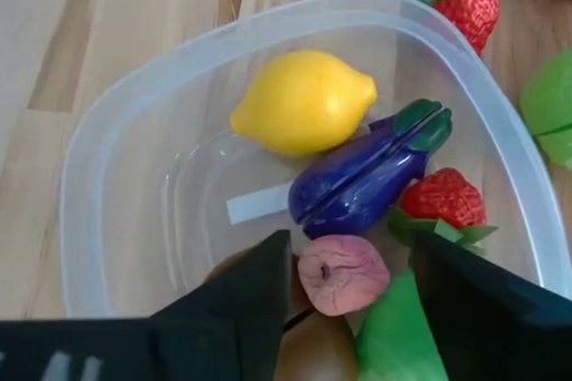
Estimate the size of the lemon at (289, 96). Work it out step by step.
Physical size ≈ 4.6 cm
Edge pixels: (255, 76), (353, 133)
Size in the image = sqrt((353 - 255)^2 + (133 - 76)^2) = 113 px
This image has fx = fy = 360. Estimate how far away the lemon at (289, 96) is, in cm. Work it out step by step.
Distance from the camera = focal length * physical size / size in the image = 360 * 4.6 / 113 = 14.7 cm
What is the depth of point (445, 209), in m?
0.12
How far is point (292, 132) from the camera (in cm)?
14.0
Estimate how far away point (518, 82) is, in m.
0.16
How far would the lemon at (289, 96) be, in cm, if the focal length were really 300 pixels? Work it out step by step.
Distance from the camera = focal length * physical size / size in the image = 300 * 4.6 / 113 = 12.2 cm
